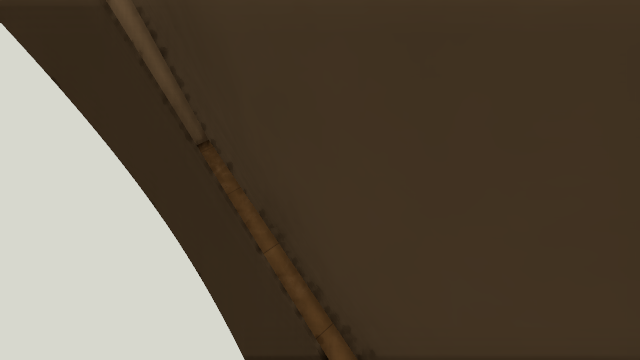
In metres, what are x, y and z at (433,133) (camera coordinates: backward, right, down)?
(-0.090, 0.044, -0.018)

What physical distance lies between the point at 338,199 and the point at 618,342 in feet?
0.514

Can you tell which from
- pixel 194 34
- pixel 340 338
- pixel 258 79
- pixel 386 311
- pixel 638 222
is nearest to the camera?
pixel 638 222

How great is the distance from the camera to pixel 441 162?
3.71 inches

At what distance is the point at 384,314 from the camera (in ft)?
0.880

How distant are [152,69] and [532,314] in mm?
1447

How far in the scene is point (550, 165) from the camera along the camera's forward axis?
0.212 ft

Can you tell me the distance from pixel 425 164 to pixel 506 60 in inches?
1.88

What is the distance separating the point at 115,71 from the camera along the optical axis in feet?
0.119

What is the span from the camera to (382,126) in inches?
4.40

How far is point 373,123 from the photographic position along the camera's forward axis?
0.381 feet

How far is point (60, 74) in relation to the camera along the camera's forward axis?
1.4 centimetres

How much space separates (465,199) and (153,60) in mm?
1401

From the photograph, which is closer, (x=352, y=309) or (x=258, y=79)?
(x=258, y=79)

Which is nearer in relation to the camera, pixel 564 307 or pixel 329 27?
pixel 564 307

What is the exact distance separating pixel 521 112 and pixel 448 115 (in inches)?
0.82

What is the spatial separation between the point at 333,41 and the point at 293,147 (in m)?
0.131

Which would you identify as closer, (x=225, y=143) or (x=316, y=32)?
(x=316, y=32)

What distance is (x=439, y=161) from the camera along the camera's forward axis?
95 mm

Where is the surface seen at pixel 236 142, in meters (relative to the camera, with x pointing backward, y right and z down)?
(-0.540, -0.194, -0.087)

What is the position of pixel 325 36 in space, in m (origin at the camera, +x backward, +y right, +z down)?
(-0.112, 0.003, -0.070)

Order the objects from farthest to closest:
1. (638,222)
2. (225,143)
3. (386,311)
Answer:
(225,143)
(386,311)
(638,222)

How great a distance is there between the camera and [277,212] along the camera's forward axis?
0.574m
